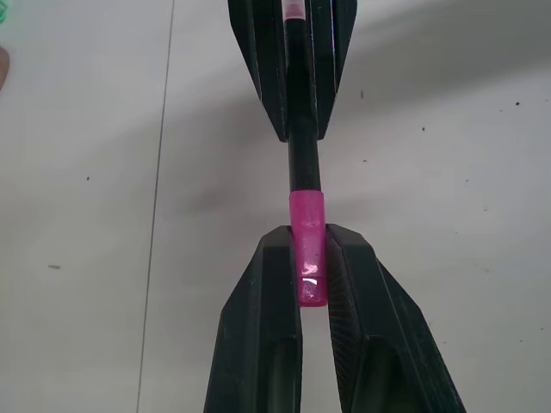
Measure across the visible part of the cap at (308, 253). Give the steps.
Physical span: about 3.3 cm
Opposite edges: (306, 190), (311, 306)
Apparent span = sqrt((311 - 306)^2 + (306 - 190)^2) = 116 px
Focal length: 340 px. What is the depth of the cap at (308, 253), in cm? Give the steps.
Depth = focal length * physical span / apparent span = 340 * 3.3 / 116 = 9.7 cm
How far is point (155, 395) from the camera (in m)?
0.208
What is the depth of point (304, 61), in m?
0.107
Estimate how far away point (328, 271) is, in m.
0.088
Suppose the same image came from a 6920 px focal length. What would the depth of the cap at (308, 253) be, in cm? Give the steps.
Depth = focal length * physical span / apparent span = 6920 * 3.3 / 116 = 196.9 cm
